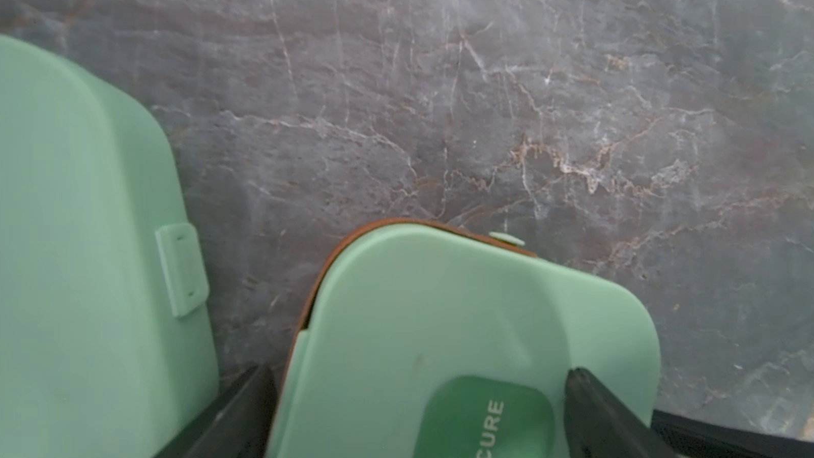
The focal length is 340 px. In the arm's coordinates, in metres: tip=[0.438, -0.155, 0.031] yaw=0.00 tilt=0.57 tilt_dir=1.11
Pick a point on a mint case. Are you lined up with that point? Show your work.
Mint case: at (452, 312)
Where the gripper would land: (416, 389)
Gap right in the image ≈ 0.008 m
Gap up in the image ≈ 0.022 m
Image right, in the arm's axes = (cos(yaw), sin(yaw)) = (cos(0.00), sin(0.00)) = (1.000, 0.000)
Image up, in the arm's axes = (-sin(yaw), cos(yaw)) = (0.000, 1.000)
Move = gap right × image right + gap up × image up = 0.008 × (1.000, 0.000) + 0.022 × (0.000, 1.000) = (0.008, 0.022) m
New position = tip + move = (0.438, -0.155) + (0.008, 0.022) = (0.446, -0.133) m
Length of the move = √(0.008² + 0.022²) = 0.023 m
Lined up (within 0.02 m)? 0.023 ≥ 0.02, so no
